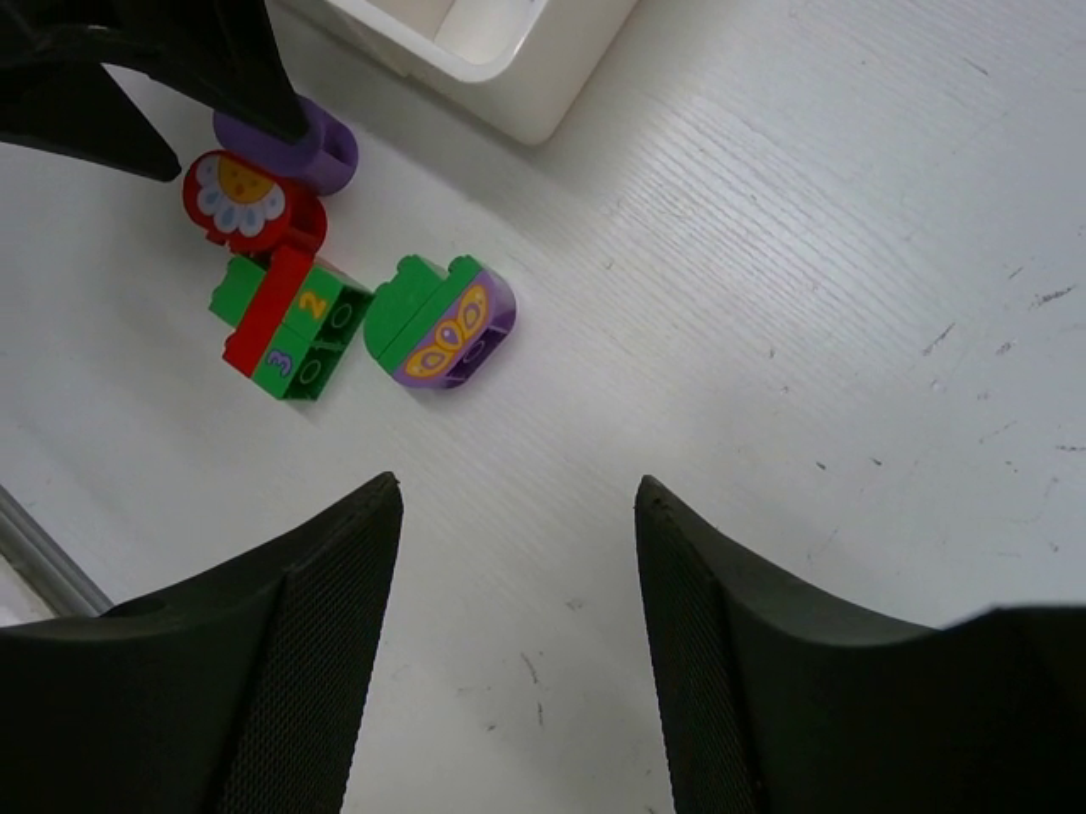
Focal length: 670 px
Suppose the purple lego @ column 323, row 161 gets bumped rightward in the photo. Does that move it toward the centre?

Yes.

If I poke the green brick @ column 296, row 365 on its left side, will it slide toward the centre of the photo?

Yes.

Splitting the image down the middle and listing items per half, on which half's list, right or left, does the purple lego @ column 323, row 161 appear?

Left.

